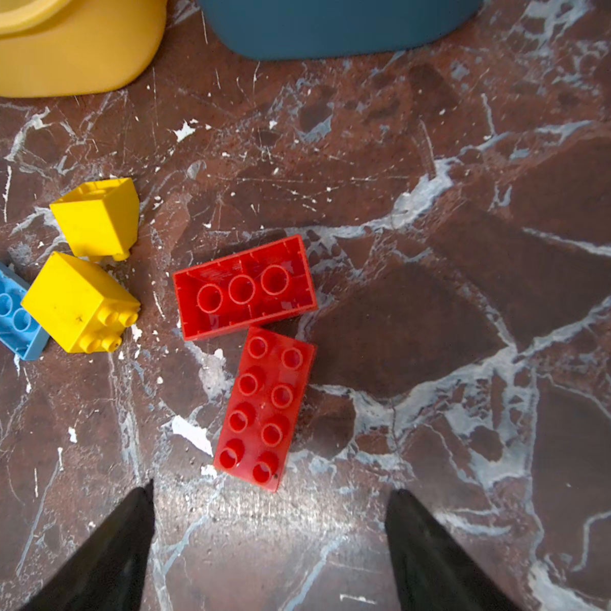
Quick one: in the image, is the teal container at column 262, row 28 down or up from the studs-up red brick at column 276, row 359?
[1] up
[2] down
1
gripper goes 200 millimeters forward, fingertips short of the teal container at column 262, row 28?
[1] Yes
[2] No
2
